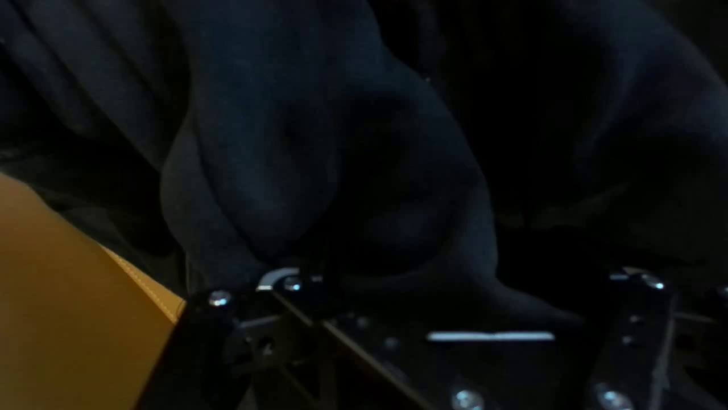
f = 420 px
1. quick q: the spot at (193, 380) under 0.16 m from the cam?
Yes
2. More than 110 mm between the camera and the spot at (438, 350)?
No
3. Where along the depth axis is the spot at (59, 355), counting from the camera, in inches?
9.2 in from the camera.
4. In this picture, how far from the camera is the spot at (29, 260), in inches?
It's about 10.4 in away.
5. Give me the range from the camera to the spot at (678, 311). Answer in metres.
Maybe 0.110 m.
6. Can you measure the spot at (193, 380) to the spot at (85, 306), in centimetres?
Roughly 24.3 cm.
